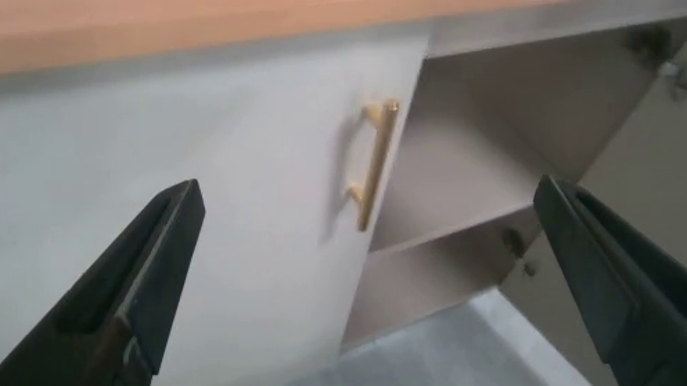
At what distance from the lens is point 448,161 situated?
2.285 ft

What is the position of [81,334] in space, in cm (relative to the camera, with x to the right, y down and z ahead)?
(-4.4, 2.3, 7.3)

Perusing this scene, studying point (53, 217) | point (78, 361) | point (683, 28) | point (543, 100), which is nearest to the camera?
point (78, 361)

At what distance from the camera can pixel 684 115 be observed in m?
0.525

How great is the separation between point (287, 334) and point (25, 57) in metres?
0.452

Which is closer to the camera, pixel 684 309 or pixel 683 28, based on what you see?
pixel 684 309

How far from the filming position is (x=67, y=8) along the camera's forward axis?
0.180 m

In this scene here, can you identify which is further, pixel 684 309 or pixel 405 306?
pixel 405 306

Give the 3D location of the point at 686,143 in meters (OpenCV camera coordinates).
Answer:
(0.400, -0.058, 0.532)

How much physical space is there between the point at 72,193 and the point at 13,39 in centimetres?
10.2

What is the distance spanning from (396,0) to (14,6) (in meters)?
0.170

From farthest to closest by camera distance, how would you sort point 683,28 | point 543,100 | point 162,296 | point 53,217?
point 543,100 > point 683,28 > point 53,217 > point 162,296

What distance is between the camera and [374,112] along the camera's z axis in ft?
1.080

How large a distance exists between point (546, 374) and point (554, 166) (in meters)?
0.456

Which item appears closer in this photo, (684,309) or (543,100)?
(684,309)

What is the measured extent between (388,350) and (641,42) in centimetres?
63.8

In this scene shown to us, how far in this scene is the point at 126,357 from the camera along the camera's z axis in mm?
78

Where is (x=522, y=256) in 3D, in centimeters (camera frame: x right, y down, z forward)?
(31.5, 11.3, 79.4)

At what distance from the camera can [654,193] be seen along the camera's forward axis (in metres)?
0.578

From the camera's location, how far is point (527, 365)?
900 mm

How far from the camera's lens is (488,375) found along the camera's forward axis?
0.872 meters

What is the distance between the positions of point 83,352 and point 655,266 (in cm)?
10.6

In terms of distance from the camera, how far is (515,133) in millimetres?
757
